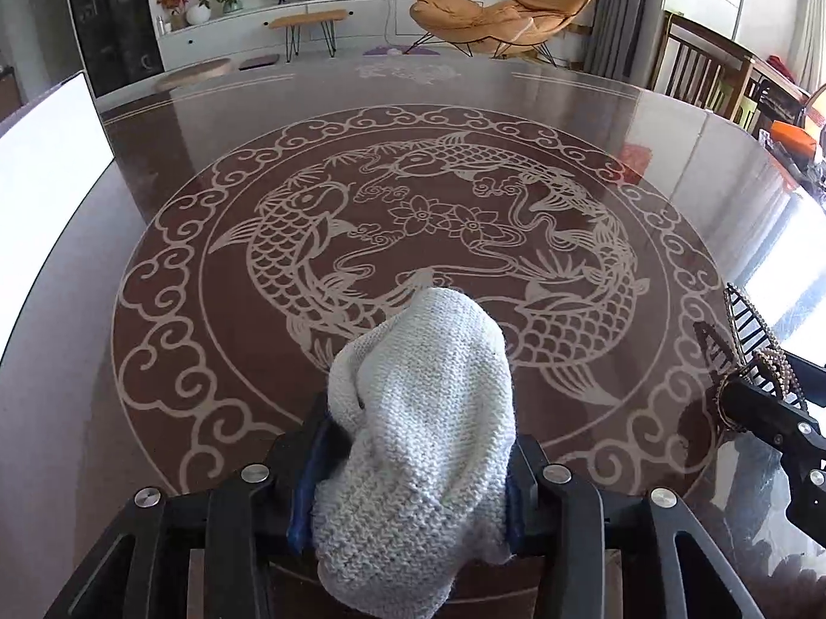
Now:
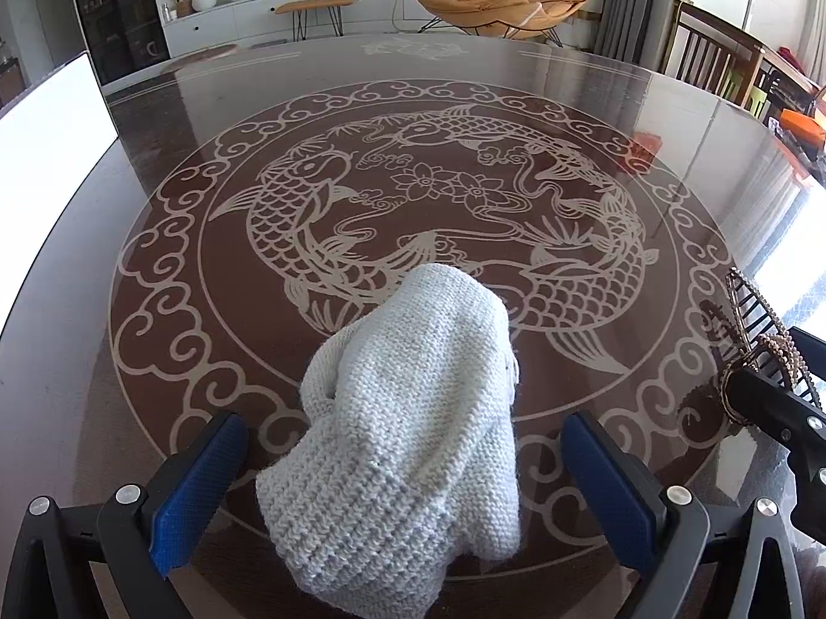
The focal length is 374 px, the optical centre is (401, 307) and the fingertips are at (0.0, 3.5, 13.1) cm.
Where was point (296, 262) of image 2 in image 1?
[298, 300]
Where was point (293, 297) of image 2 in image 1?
[296, 335]
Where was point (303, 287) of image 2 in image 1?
[305, 324]
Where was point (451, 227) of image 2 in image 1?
[448, 262]
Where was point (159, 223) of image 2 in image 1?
[159, 254]
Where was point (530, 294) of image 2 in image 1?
[525, 330]
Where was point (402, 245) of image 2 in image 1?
[400, 282]
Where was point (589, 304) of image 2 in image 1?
[581, 337]
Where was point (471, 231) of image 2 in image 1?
[467, 267]
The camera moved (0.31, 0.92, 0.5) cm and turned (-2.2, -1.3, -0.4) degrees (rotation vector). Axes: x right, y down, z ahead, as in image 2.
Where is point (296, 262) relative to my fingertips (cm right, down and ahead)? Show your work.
Same point in image 1: (298, 300)
Lens distortion: small
With the camera's turn undone = (298, 300) rotated by (2.2, 1.3, 0.4) degrees = (307, 285)
Shift in y = 285 - 262 = 23 px
Pixels from centre = 285 - 307 = -22 px
Depth = (focal length * move down - pixels from centre * move ahead) / shift = (374 * 0.92 - (-22) * 0.5) / 23 = (344.08 - (-11)) / 23 = 355.08 / 23 = 15.4 cm
Right of the camera = (x - centre x) * depth / focal length = (296 - 401) * 15.4 / 374 = -4.3 cm
Down from the camera = (y - centre y) * depth / focal length = (262 - 307) * 15.4 / 374 = -1.9 cm
From the fingertips = (right, down, depth) - fingertips = (-4.3, -1.9, 15.4) - (0.0, 3.5, 13.1) = (-4.3, -5.4, 2.3) cm
If I closed now, would that point be between the fingertips? no
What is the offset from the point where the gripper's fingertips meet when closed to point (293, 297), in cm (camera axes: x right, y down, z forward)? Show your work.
Same point in image 1: (296, 335)
Lens distortion: small
With the camera's turn undone = (296, 335) rotated by (2.2, 1.3, 0.4) degrees = (305, 320)
Shift in y = 320 - 297 = 23 px
Pixels from centre = 320 - 307 = 13 px
Depth = (focal length * move down - pixels from centre * move ahead) / shift = (374 * 0.92 - 13 * 0.5) / 23 = (344.08 - 6.5) / 23 = 337.58 / 23 = 14.7 cm
Right of the camera ≈ -4.4 cm
Down from the camera ≈ -0.4 cm
From the fingertips = (right, down, depth) - fingertips = (-4.4, -0.4, 14.7) - (0.0, 3.5, 13.1) = (-4.4, -3.9, 1.6) cm
If I closed now, would that point be between the fingertips? no
